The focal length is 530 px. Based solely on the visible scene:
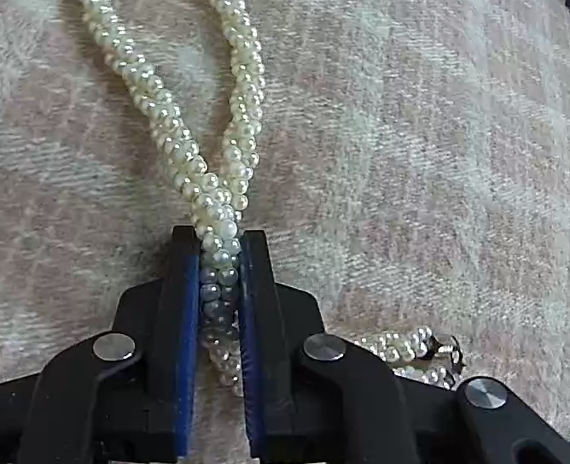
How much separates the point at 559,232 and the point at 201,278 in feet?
0.452

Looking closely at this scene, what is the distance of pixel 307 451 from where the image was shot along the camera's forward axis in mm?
77

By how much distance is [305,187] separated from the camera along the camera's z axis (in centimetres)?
13.8

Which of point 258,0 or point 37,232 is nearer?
point 37,232

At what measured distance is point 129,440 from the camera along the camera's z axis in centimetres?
7.3

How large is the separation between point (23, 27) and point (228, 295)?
8.2 cm

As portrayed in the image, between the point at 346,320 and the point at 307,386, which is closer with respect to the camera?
the point at 307,386

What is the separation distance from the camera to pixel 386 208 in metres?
0.148

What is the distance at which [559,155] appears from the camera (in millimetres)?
191

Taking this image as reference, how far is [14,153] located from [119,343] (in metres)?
0.054

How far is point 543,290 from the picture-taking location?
0.560ft

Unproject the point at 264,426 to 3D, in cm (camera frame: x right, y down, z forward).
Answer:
(-0.2, 3.0, 7.6)

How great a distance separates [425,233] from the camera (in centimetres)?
15.3

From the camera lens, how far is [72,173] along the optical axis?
0.112 m

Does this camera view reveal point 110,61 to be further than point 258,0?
No

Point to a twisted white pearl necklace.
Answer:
[177, 51]

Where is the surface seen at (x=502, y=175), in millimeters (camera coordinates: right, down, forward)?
(76, -16, 172)

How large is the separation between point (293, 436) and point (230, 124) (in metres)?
0.082
